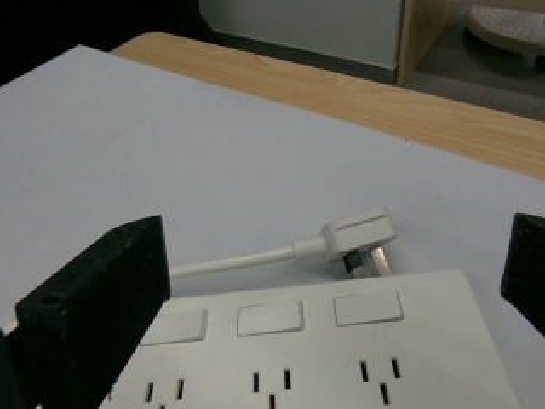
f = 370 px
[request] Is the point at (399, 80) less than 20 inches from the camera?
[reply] No.
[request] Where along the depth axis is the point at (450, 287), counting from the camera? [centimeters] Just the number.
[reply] 16.2
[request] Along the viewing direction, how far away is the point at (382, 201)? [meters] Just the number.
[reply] 0.232
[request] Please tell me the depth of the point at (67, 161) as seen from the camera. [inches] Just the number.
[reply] 12.0
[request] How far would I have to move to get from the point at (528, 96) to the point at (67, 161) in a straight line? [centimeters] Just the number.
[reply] 145.4
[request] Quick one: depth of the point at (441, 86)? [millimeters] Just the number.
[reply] 1337
